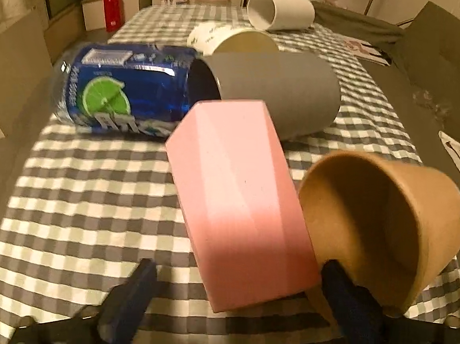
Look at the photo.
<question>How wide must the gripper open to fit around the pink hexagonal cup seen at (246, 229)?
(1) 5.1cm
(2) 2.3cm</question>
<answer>(1)</answer>
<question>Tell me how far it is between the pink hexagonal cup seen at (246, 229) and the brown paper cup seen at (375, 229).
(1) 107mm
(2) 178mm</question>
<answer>(1)</answer>
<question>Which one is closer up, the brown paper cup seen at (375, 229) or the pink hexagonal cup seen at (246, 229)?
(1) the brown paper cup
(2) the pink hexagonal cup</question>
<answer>(2)</answer>
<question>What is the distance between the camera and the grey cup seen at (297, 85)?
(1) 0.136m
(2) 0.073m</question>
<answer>(1)</answer>
